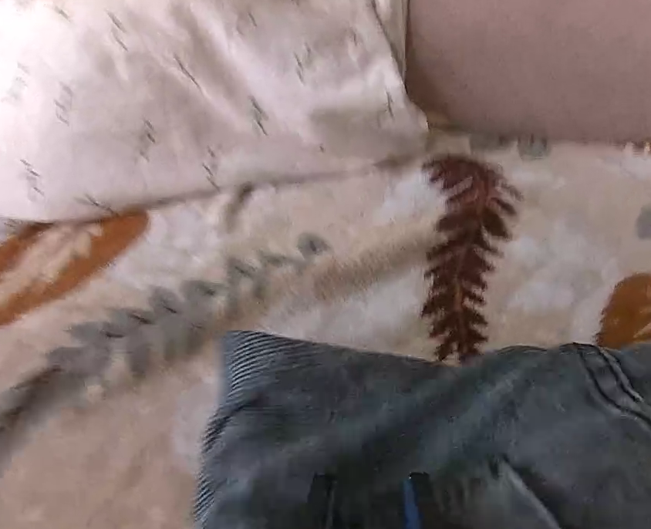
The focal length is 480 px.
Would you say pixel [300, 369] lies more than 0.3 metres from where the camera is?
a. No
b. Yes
a
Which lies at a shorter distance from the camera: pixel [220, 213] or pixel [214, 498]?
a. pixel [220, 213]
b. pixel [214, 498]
b
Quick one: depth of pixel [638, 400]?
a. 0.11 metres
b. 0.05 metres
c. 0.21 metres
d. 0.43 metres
a
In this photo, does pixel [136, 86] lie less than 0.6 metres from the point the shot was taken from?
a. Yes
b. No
a
